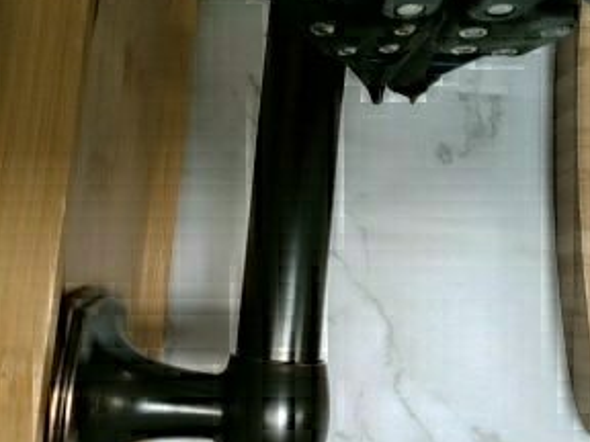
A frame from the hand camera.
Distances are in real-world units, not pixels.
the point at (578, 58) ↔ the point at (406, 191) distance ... 7.7 cm
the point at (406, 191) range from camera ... 23.0 cm
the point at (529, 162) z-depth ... 23.2 cm
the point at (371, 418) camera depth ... 22.6 cm
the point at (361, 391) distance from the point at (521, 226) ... 8.2 cm
